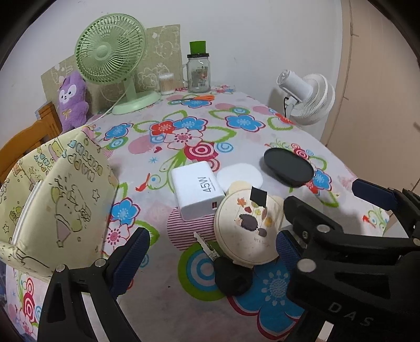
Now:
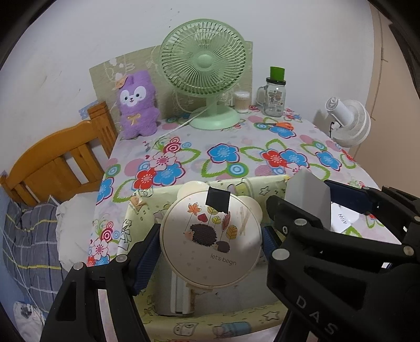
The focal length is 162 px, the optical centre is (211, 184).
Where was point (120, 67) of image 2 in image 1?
[62, 71]
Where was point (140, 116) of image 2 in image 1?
[70, 110]
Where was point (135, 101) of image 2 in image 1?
[67, 98]
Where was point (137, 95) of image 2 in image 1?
[69, 93]
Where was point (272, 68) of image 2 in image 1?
[191, 43]
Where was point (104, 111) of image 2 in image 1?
[50, 110]
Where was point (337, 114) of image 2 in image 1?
[291, 88]
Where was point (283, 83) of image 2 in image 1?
[206, 55]
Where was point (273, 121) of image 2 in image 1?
[194, 96]
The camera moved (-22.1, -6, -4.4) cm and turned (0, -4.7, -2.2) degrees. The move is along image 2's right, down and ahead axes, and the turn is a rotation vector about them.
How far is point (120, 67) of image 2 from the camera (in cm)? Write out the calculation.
In image 1: (62, 71)
Lens distortion: too large to triangulate
Depth by eye: about 37.4 cm
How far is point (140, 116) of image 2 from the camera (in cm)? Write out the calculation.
In image 1: (70, 110)
Lens distortion: too large to triangulate
Depth by eye: about 43.1 cm
